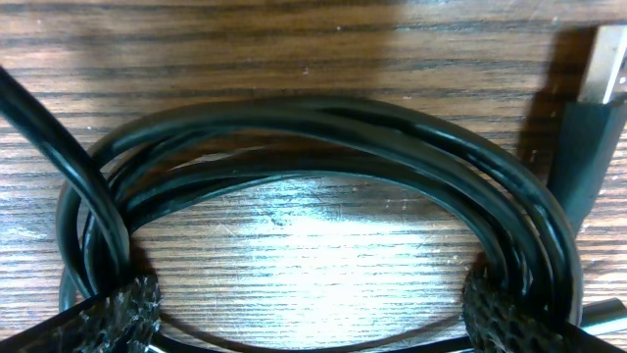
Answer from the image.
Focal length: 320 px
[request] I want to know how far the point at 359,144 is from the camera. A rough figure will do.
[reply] Roughly 0.06 m from the viewpoint.
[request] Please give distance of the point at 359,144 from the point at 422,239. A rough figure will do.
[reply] ~0.04 m
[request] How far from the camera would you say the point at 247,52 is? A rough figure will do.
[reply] Close to 0.06 m.
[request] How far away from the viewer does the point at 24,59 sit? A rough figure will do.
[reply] 0.06 m.
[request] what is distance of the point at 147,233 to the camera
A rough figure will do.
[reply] It's about 0.09 m away.
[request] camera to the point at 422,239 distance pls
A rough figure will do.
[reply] That's 0.09 m.
